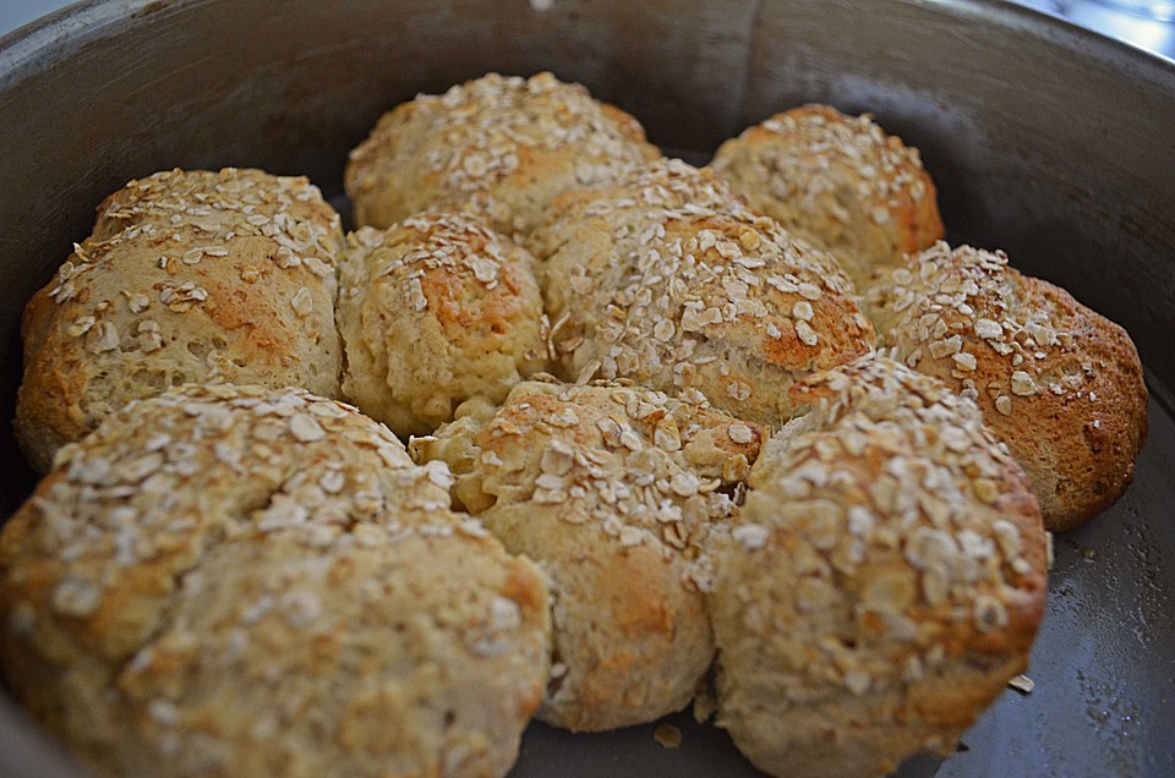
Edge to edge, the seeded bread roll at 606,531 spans 63 mm.
